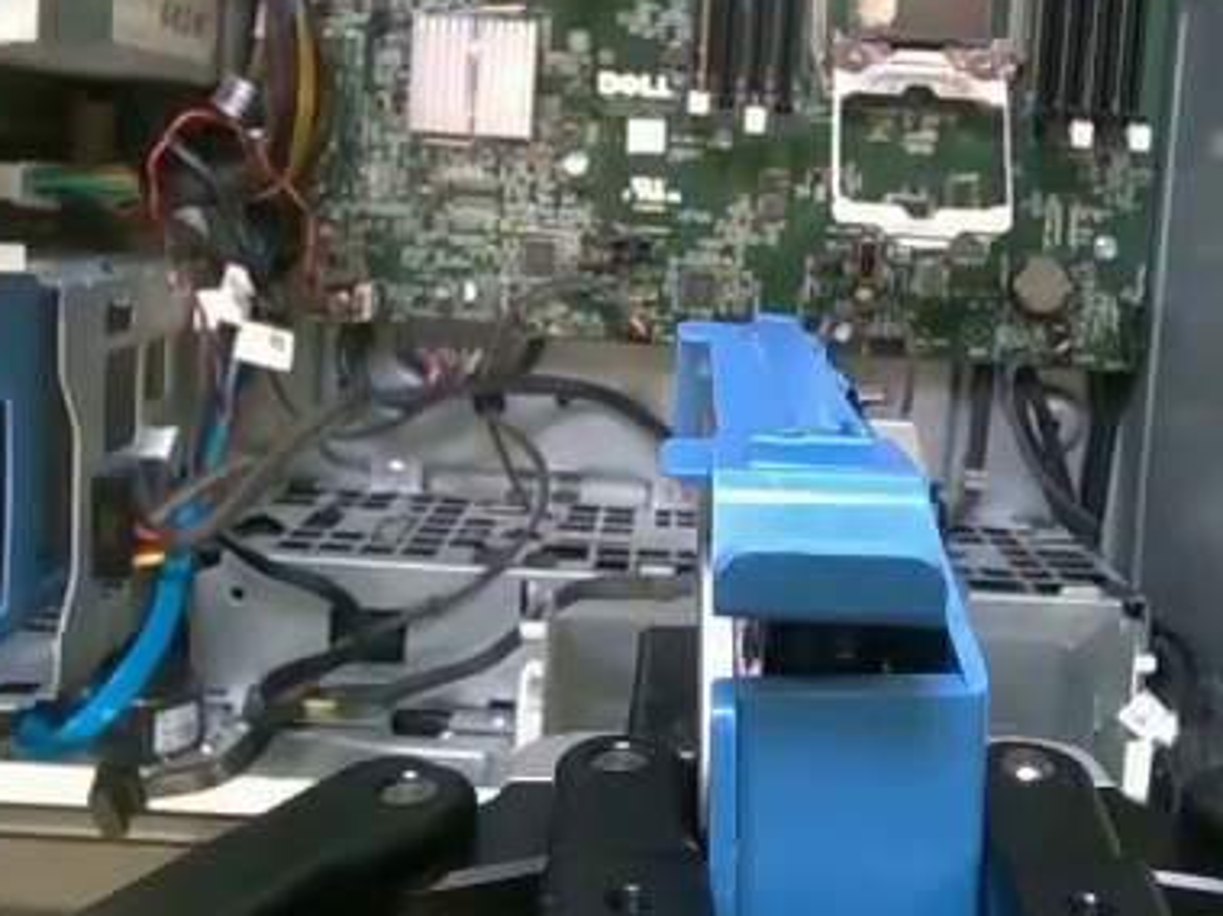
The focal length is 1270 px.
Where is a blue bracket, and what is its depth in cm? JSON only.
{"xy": [843, 756], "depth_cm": 9.6}
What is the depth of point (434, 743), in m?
0.362
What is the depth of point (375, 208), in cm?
45.8
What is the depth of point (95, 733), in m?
0.324
